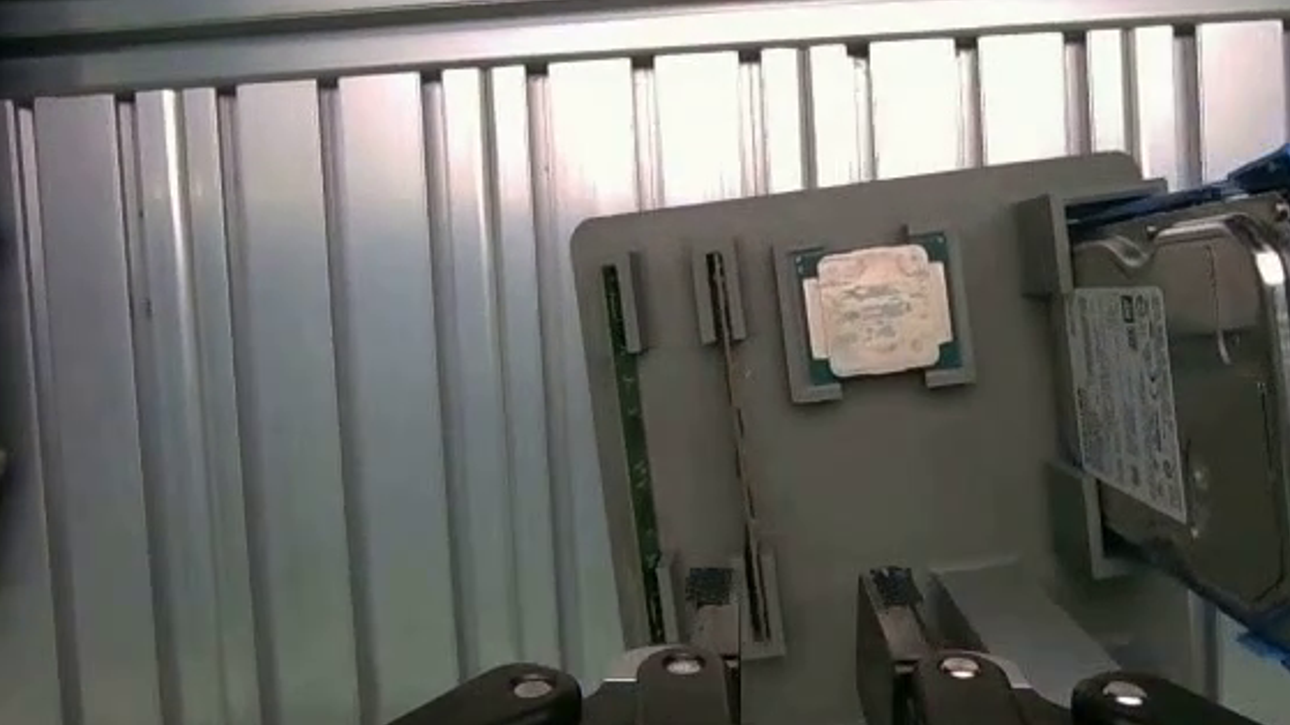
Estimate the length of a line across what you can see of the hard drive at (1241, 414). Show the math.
Real size ≈ 10.0 cm
Opposite edges: (1218, 203), (1266, 639)
Size in pixels = √((1266 - 1218)² + (639 - 203)²) = 439 px
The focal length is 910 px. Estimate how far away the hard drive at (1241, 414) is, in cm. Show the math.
Distance from the camera = focal length · real size / size in pixels = 910 · 10.0 / 439 = 20.7 cm
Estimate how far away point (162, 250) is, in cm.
34.7
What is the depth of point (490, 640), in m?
0.344
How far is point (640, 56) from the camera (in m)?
0.341
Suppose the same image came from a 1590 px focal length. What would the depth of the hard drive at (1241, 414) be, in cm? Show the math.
Distance from the camera = focal length · real size / size in pixels = 1590 · 10.0 / 439 = 36.2 cm
